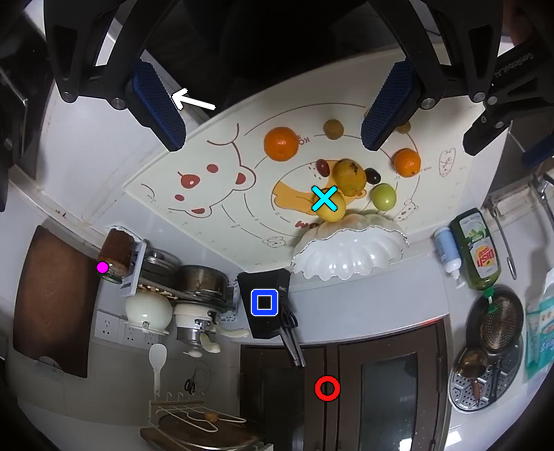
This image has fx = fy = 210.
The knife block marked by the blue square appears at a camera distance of 61.4 centimetres.
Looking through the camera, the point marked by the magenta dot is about 42.9 centimetres away.
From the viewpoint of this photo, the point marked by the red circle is 51.7 centimetres away.
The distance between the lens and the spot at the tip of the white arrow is 22.7 centimetres.
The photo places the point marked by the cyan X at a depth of 34.7 centimetres.
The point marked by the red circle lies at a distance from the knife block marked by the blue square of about 38.3 centimetres.
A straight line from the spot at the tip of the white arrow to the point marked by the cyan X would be 27.6 centimetres long.
